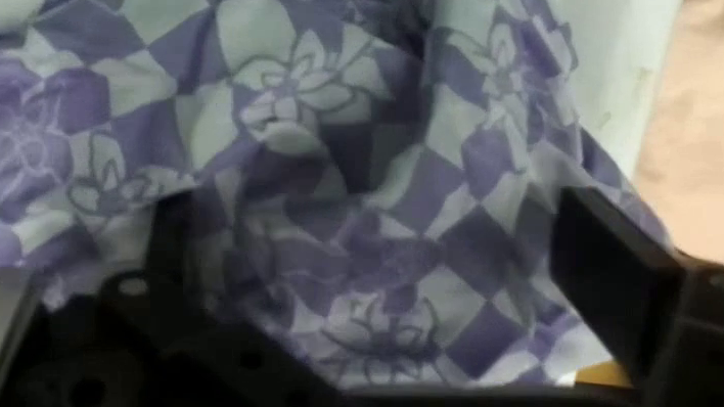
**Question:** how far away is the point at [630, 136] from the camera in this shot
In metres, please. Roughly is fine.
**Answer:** 0.27 metres

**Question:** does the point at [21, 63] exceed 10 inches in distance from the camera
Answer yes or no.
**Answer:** no

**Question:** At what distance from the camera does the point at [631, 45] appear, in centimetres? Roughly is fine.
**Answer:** 26 centimetres

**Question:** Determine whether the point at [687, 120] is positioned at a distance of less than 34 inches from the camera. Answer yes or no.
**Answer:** yes

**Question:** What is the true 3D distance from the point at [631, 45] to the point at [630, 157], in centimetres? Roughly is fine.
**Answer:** 4 centimetres

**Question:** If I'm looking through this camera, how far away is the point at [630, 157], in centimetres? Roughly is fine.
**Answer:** 28 centimetres

